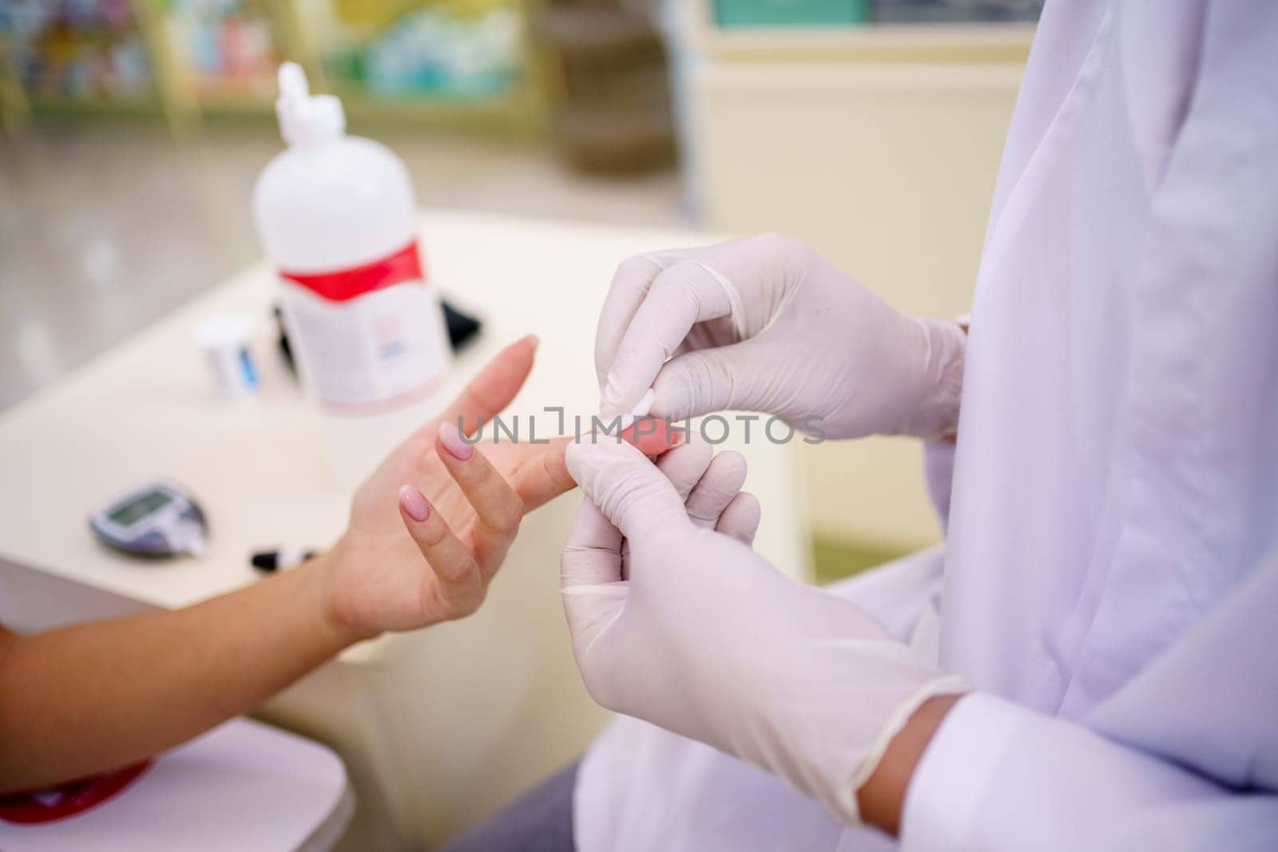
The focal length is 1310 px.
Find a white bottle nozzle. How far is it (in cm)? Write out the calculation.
Pixel: (306, 108)
Endpoints: (280, 65), (327, 136)
Span in the image = √((327 - 280)² + (136 - 65)²) = 85 px
True span ≈ 5.0 cm
Depth = focal length · true span / span in the image = 1310 · 5.0 / 85 = 77.1 cm
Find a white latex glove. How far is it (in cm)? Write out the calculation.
Pixel: (728, 635)
Endpoints: (568, 466), (882, 750)
Span in the image = √((882 - 568)² + (750 - 466)²) = 423 px
True span ≈ 18.1 cm
Depth = focal length · true span / span in the image = 1310 · 18.1 / 423 = 56.1 cm
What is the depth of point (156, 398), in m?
0.914
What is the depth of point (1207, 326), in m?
0.533
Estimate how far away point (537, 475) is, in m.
0.675
